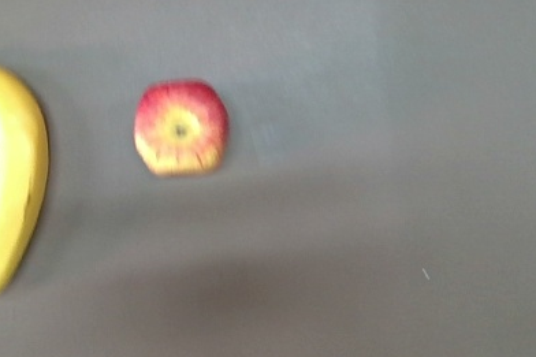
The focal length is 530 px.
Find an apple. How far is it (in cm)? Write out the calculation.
Location: (181, 125)
Endpoints: (181, 80), (181, 174)
Apparent span = 174 - 80 = 94 px
Physical span ≈ 6.5 cm
Depth = focal length × physical span / apparent span = 530 × 6.5 / 94 = 36.6 cm
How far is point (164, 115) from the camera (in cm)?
36.2
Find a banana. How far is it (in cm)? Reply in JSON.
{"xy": [10, 111], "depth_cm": 38.9}
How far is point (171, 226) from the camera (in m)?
0.423
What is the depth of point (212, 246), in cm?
42.2
